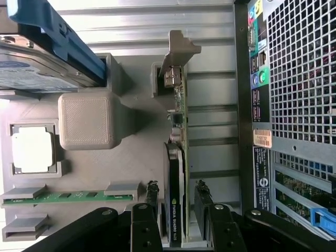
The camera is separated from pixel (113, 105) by 10.3 cm.
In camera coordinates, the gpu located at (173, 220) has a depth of 17.0 cm.
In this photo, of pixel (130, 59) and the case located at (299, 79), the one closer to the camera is the case located at (299, 79).
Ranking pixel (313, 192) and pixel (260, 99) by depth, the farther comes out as pixel (260, 99).
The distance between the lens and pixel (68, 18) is 24.0 cm.
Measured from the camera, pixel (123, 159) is 24.3 cm away.
